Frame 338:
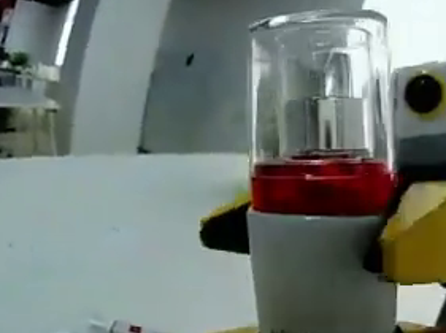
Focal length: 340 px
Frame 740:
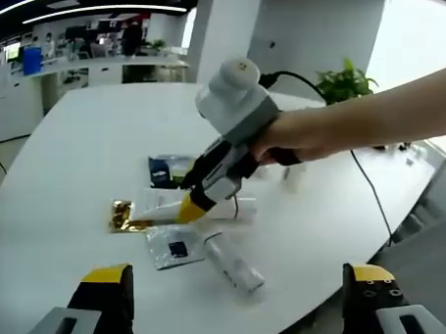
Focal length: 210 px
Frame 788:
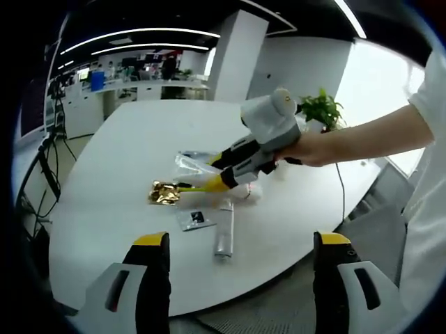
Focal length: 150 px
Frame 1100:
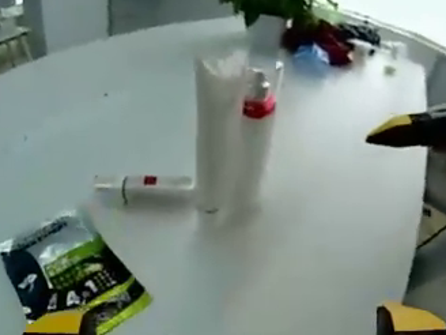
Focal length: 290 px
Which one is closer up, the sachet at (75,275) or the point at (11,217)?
sachet at (75,275)
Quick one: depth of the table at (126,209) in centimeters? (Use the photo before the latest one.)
21.0
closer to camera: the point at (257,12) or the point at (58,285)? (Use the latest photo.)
point at (58,285)
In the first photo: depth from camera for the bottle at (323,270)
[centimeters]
7.5
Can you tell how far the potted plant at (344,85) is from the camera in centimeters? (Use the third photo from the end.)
88.1
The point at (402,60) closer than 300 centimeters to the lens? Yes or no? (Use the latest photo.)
yes
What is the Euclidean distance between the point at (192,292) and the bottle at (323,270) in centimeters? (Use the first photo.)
49.6
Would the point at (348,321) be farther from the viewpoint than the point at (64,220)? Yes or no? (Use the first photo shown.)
no
